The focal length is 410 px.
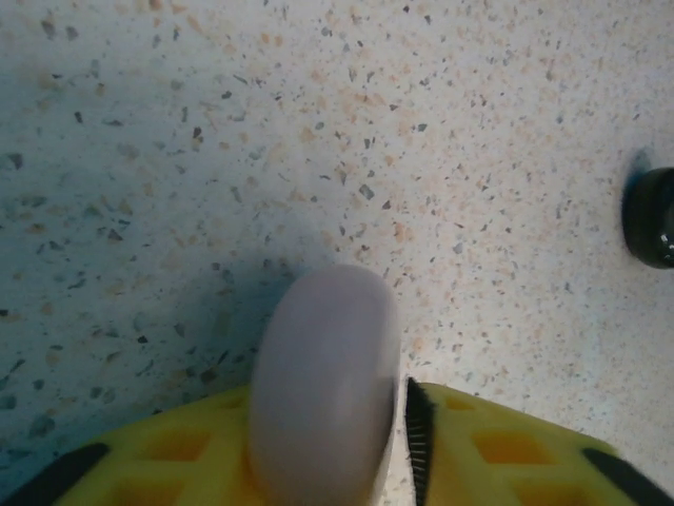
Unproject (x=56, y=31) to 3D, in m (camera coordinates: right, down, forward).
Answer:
(-0.048, -0.038, 0.069)

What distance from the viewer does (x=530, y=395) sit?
0.158 metres

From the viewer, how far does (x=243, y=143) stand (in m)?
0.089

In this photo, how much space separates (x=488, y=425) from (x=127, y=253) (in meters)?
0.072

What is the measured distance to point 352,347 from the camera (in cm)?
6.5

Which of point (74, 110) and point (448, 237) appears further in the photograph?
point (448, 237)

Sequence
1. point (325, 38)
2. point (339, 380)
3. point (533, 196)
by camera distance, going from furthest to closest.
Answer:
1. point (533, 196)
2. point (325, 38)
3. point (339, 380)

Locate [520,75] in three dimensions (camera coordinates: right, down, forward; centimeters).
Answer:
(6.5, -6.3, 14.5)

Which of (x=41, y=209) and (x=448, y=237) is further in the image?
(x=448, y=237)

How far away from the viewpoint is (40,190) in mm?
69

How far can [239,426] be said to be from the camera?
0.070m

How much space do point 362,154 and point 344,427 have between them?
6.9cm

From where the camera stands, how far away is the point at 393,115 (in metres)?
0.112

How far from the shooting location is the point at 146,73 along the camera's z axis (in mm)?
77

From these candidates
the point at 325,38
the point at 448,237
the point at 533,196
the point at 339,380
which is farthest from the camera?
the point at 533,196

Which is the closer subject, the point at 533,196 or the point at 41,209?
the point at 41,209

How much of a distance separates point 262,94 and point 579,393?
18.2cm

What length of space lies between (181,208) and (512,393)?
0.133 meters

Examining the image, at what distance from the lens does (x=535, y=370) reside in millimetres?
159

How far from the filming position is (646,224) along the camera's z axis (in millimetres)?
187

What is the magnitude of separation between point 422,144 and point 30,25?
0.302 ft

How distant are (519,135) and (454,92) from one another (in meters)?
0.036

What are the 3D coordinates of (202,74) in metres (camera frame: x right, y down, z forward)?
(-0.027, -0.036, 0.083)
